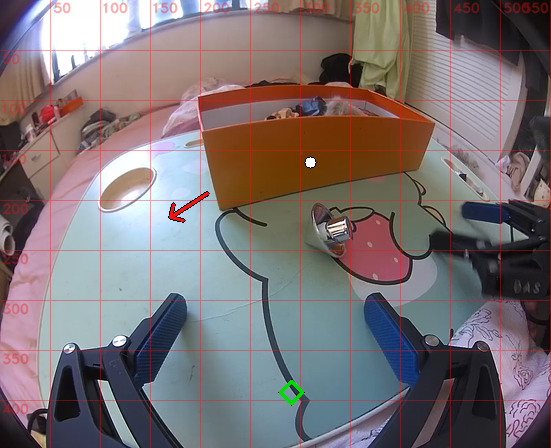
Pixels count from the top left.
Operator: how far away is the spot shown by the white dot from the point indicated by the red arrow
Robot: Around 0.120 meters.
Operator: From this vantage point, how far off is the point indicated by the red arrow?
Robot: Around 0.158 meters.
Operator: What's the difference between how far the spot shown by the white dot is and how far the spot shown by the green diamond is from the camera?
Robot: Around 0.075 meters.
